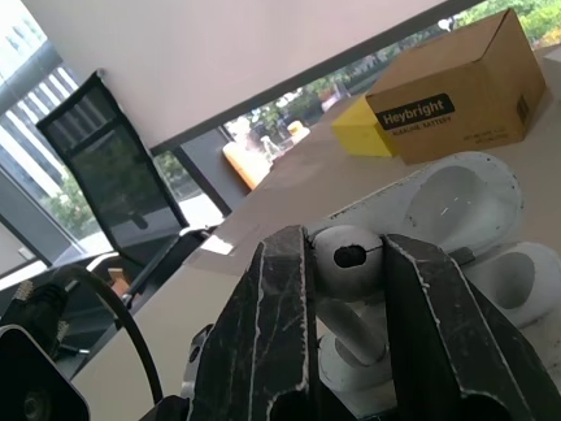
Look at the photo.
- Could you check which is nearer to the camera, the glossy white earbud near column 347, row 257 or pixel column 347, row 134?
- the glossy white earbud near column 347, row 257
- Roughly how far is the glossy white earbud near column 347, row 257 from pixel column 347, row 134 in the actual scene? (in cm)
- 54 cm
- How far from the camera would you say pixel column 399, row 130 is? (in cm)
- 51 cm
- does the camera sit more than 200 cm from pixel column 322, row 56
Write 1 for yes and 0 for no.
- 0
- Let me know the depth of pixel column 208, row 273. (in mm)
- 638 mm
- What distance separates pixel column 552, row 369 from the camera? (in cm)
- 9 cm
